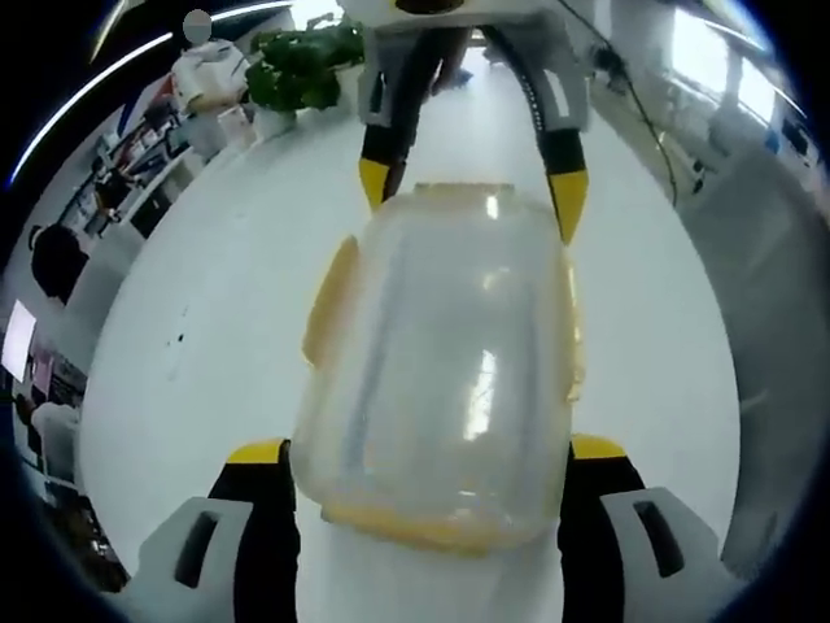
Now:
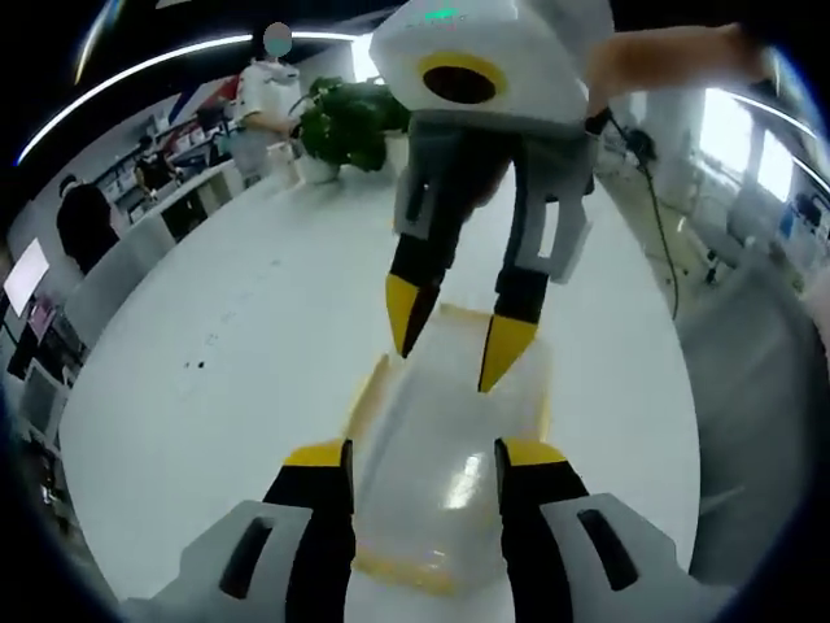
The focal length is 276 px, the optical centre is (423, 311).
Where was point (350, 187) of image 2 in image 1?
[309, 130]
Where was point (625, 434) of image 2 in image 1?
[652, 325]
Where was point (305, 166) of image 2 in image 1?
[260, 125]
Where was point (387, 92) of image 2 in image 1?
[331, 31]
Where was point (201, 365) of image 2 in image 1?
[181, 338]
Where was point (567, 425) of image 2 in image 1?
[587, 318]
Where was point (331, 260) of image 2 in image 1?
[296, 196]
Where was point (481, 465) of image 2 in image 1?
[497, 377]
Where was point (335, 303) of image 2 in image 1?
[305, 234]
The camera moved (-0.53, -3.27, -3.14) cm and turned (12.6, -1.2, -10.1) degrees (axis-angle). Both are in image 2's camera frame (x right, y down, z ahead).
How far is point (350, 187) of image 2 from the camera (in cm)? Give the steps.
Match in image 1: (309, 130)
Lens distortion: too large to triangulate
Estimated depth ≈ 61.0 cm
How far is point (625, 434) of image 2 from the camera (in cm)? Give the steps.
Match in image 1: (652, 325)
Lens distortion: too large to triangulate
Estimated depth ≈ 17.8 cm
